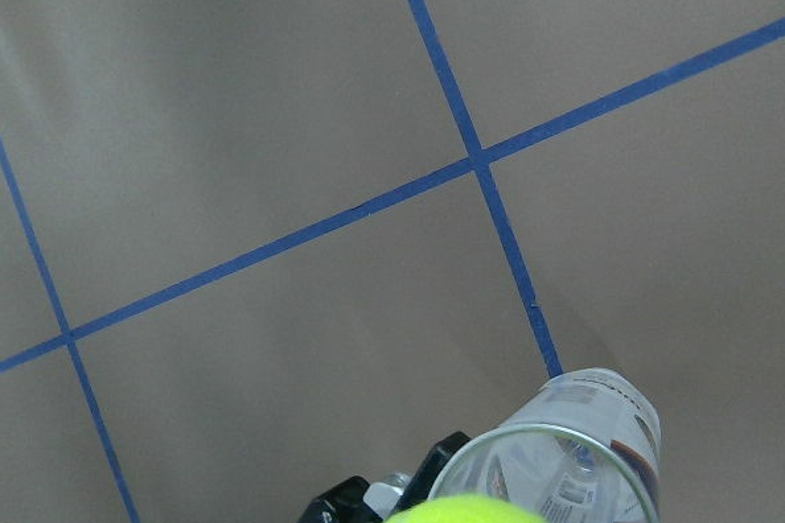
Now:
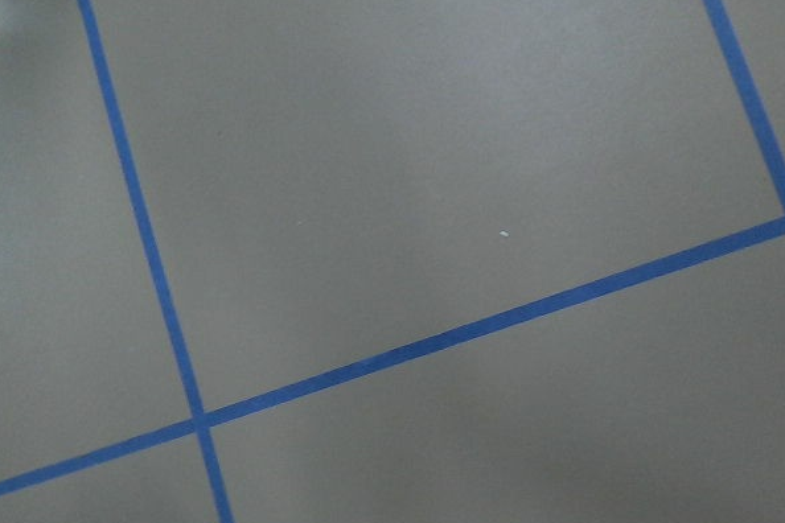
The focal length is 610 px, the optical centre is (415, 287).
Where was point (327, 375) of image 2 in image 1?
[619, 94]
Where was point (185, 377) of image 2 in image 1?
[457, 116]
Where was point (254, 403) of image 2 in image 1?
[535, 134]
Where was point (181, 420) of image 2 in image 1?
[455, 161]
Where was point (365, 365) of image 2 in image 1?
[664, 76]
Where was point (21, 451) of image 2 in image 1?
[289, 211]
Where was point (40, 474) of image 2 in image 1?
[310, 232]
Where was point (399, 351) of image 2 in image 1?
[706, 56]
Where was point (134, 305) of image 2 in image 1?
[395, 48]
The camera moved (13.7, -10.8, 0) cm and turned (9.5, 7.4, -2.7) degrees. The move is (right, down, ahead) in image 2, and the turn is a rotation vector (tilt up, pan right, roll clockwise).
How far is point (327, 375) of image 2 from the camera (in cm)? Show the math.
Match in image 1: (619, 94)
Lens distortion: small
With the camera's turn undone = (619, 94) rotated by (-9.5, -7.4, 2.7) degrees = (535, 212)
Shift in x = 535 − 327 = 208 px
Pixels from centre = 535 − 415 = 120 px
Depth = (focal length × move right − pixels from centre × move ahead) ÷ shift = (610 × 13.7 − 120 × 0) ÷ 208 = (8357 − 0) ÷ 208 = 8357 ÷ 208 = 40.2 cm
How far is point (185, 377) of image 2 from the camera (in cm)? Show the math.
Match in image 1: (457, 116)
Lens distortion: small
With the camera's turn undone = (457, 116) rotated by (-9.5, -7.4, 2.7) degrees = (383, 222)
Shift in x = 383 − 185 = 198 px
Pixels from centre = 383 − 415 = -32 px
Depth = (focal length × move right − pixels from centre × move ahead) ÷ shift = (610 × 13.7 − (-32) × 0) ÷ 198 = (8357 − 0) ÷ 198 = 8357 ÷ 198 = 42.2 cm
